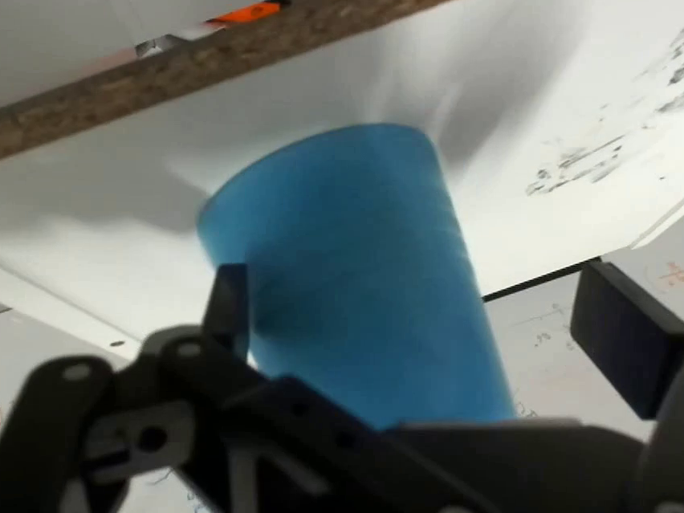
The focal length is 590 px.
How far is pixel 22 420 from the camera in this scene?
0.090 meters

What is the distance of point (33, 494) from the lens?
0.251 feet

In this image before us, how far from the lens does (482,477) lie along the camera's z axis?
0.087 meters

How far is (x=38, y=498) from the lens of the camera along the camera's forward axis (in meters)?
0.076

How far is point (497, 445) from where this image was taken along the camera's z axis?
0.306 feet
